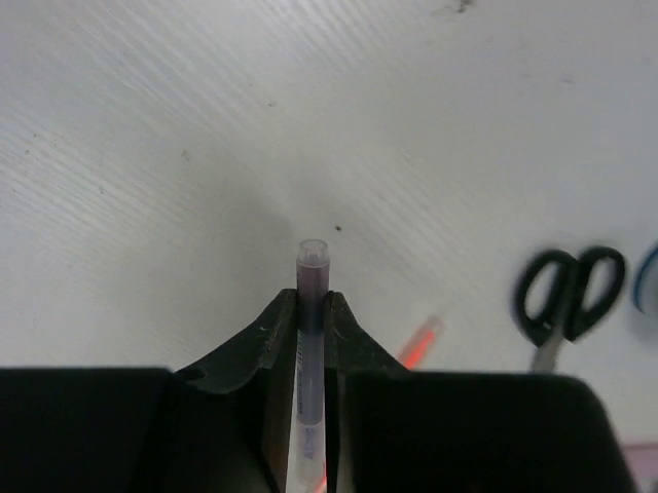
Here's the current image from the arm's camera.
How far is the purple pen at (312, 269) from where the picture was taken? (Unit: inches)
5.4 in
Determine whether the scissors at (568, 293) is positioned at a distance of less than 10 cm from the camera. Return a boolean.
False
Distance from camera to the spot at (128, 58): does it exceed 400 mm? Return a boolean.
False
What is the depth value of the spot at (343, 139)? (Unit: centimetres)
17.2 cm
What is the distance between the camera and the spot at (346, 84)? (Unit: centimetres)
16.3 cm
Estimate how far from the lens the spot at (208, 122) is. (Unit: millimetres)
160 mm
